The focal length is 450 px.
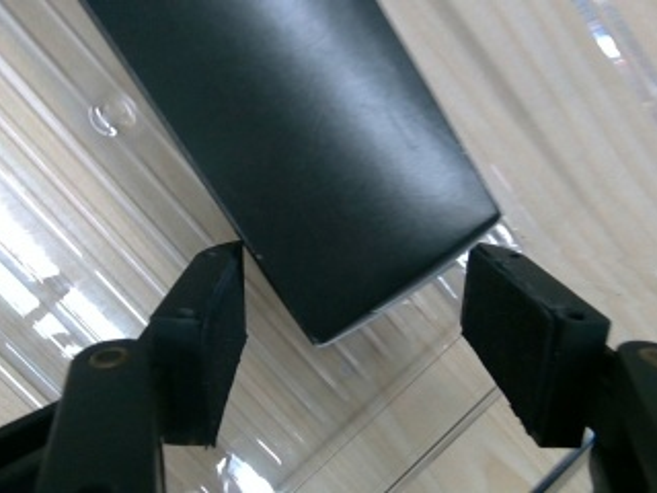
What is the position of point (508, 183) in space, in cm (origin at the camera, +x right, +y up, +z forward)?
(6.3, 2.2, 16.0)

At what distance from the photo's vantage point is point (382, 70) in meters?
0.096

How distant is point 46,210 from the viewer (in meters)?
0.130

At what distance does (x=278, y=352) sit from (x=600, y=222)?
12.7 cm

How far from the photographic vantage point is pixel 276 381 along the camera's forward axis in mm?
147

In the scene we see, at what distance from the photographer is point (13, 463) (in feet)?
0.194

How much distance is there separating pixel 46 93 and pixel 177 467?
122 mm

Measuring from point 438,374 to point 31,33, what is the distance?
0.550 feet

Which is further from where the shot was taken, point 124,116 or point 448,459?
point 448,459

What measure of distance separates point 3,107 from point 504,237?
165 mm

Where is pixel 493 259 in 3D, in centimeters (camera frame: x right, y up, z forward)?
(3.4, -0.3, 9.2)

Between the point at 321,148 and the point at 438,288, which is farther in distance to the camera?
the point at 438,288

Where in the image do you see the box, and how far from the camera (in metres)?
(313, 134), 0.095 metres

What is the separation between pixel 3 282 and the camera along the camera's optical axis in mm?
129

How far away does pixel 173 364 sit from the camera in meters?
0.070

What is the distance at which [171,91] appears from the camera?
0.091 meters

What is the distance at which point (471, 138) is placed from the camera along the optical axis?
0.156 metres

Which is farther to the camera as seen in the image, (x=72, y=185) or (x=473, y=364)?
(x=473, y=364)
